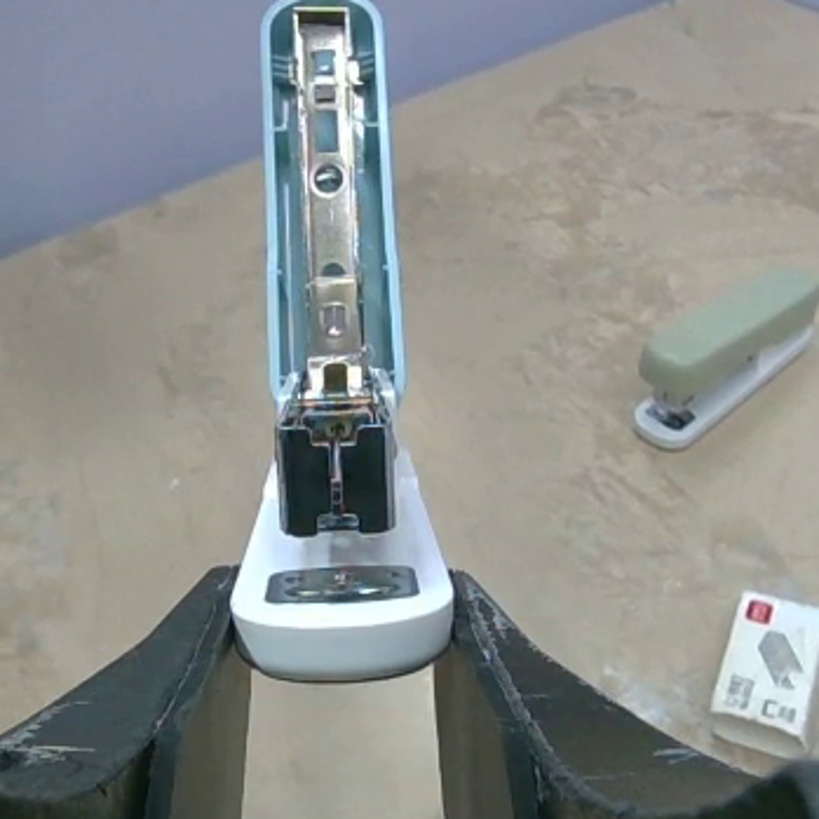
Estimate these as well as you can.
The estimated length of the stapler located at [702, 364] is 4.0 inches.
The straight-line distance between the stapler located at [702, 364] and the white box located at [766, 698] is 5.6 inches.
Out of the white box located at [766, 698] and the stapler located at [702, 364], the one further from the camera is the stapler.
